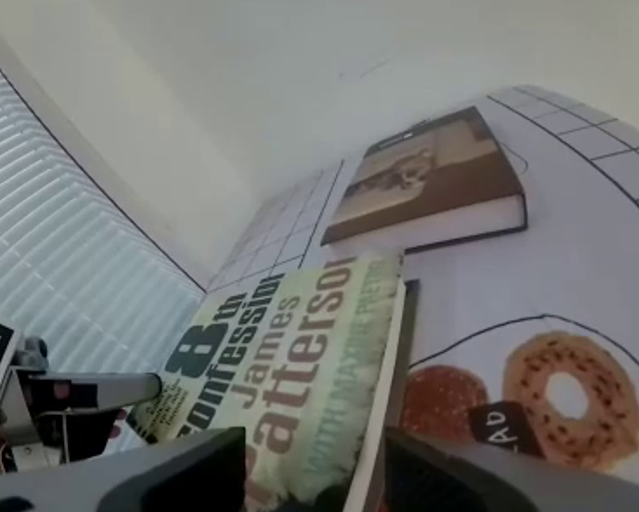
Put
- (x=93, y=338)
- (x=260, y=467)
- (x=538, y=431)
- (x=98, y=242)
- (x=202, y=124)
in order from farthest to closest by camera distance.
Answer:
(x=202, y=124)
(x=98, y=242)
(x=93, y=338)
(x=260, y=467)
(x=538, y=431)

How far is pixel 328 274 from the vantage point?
0.603ft

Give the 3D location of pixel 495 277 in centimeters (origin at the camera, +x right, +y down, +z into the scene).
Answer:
(10.8, 1.0, 14.5)

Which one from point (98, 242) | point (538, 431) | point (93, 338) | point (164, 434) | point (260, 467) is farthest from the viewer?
point (98, 242)

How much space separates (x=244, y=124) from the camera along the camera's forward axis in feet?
1.80

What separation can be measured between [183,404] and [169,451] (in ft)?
0.44

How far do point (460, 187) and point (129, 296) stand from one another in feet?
1.48

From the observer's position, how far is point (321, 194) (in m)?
0.45

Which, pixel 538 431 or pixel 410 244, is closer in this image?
pixel 538 431

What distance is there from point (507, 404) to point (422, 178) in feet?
0.62

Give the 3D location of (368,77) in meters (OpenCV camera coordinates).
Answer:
(0.089, -0.331, 0.449)

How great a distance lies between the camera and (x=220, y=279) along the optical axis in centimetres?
43.1

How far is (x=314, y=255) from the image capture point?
298mm

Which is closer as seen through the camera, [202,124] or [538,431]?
[538,431]

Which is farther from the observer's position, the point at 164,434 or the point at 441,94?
the point at 441,94

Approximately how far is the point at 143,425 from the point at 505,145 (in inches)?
17.84

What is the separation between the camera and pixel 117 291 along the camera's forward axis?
34.4 cm

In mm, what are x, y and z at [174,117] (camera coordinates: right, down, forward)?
(-308, -312, 514)

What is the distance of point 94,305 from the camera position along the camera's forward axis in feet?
1.00

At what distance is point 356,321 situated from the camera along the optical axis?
5.33 inches

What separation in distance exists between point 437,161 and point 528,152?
3.88 inches

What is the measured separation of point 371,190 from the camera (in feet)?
0.86

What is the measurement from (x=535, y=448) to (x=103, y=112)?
25.40 inches
